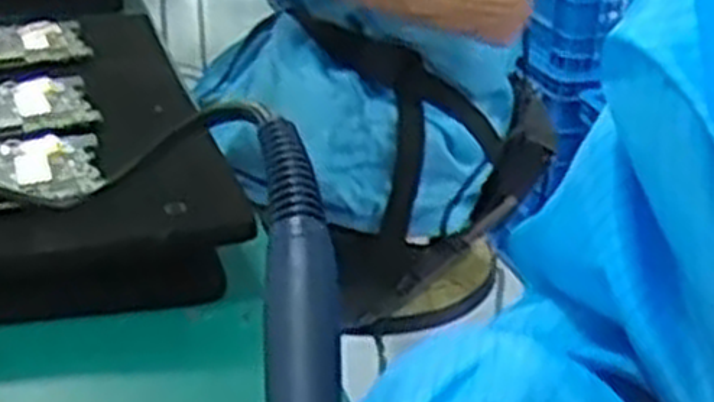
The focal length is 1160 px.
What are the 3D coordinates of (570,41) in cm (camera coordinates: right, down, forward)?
(30.6, -22.9, 167.1)

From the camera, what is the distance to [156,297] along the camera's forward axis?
48.8cm

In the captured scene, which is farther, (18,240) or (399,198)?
(399,198)

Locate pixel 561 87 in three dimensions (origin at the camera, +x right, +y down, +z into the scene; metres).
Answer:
(0.302, -0.168, 1.720)

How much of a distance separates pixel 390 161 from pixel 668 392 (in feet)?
2.099

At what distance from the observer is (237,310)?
0.483 meters

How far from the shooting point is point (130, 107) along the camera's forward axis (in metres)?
0.585

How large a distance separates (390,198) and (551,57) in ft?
2.524

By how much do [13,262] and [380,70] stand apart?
572 mm

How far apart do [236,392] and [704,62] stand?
0.224m

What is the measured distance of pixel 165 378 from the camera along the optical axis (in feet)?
1.462

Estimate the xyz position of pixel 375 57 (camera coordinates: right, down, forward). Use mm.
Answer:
(15, -123, 987)

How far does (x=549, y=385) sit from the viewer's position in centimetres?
29.8

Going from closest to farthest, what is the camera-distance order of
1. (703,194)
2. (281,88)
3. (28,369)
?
(703,194) < (28,369) < (281,88)

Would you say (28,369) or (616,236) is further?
(28,369)

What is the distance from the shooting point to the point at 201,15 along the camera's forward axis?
2.682 metres

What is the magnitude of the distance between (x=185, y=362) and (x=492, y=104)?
616 millimetres

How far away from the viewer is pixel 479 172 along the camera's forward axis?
3.340 feet

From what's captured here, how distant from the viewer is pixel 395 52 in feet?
3.245

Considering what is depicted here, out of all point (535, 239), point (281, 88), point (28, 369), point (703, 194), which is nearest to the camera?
point (703, 194)

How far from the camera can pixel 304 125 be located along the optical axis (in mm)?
956

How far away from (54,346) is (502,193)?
651 mm

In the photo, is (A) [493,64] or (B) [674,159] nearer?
(B) [674,159]
